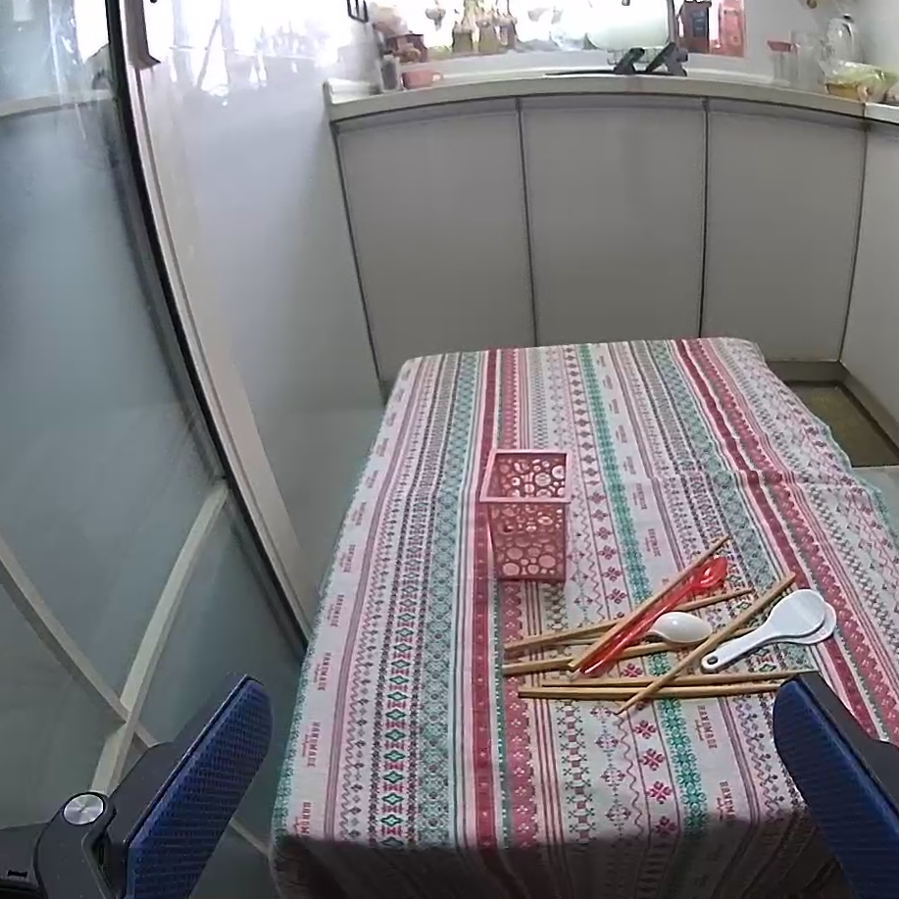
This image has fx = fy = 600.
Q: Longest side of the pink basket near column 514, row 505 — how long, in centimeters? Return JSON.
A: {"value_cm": 12.2}
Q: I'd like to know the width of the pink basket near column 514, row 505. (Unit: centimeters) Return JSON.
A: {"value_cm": 7.0}
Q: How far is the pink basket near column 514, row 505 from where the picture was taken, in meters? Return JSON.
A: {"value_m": 0.516}
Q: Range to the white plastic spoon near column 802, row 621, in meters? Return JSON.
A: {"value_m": 0.503}
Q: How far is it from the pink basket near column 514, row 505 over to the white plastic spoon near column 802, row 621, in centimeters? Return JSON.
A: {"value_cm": 28.3}
